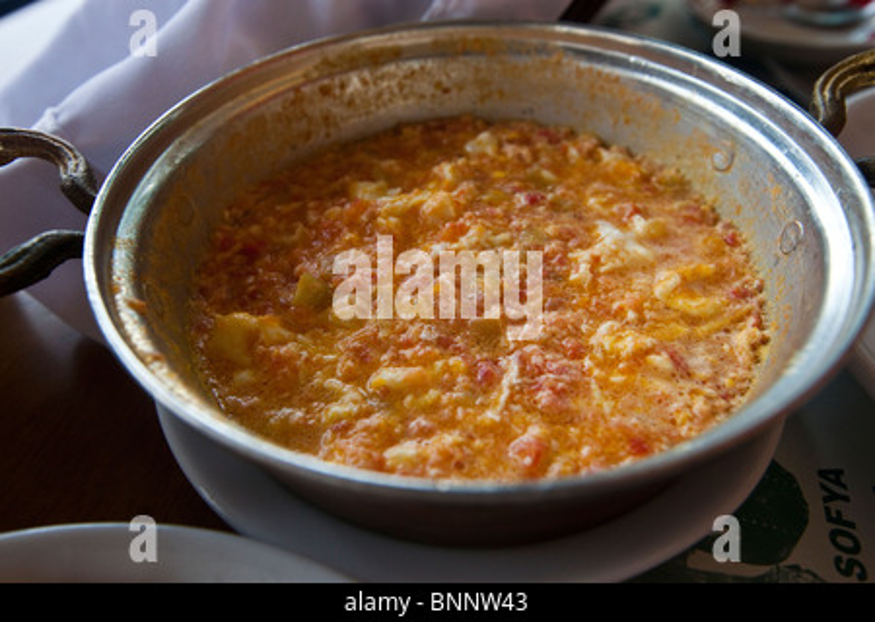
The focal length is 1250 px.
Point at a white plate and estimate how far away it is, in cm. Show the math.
Location: (467, 566)
Edges: (193, 484), (735, 508)
Size in the image = √((735 - 193)² + (508 - 484)²) = 543 px
Real size ≈ 14.8 cm
Distance = focal length · real size / size in the image = 1250 · 14.8 / 543 = 34.1 cm
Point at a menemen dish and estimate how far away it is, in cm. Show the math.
Location: (479, 304)
Edges: (195, 300), (763, 308)
Size in the image = √((763 - 195)² + (308 - 300)²) = 568 px
Real size ≈ 18.4 cm
Distance = focal length · real size / size in the image = 1250 · 18.4 / 568 = 40.5 cm
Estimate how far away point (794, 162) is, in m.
0.395
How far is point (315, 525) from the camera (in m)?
0.345
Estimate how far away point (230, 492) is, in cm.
35.0
